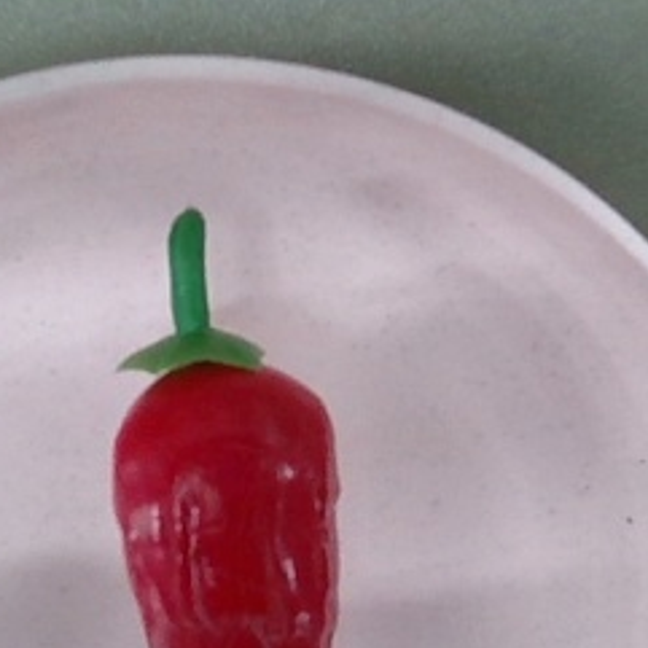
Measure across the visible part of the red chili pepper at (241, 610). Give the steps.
True size ≈ 2.5 cm
Endpoints: (141, 610), (337, 610)
Size in pixels = 337 - 141 = 196 px
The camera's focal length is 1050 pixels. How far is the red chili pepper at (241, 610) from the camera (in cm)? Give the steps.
Depth = focal length × true size / size in pixels = 1050 × 2.5 / 196 = 13.4 cm
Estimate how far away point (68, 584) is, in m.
0.179
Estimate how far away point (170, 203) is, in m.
0.158
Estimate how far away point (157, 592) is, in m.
0.129
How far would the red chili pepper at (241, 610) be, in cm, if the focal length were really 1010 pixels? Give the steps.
Depth = focal length × true size / size in pixels = 1010 × 2.5 / 196 = 12.9 cm
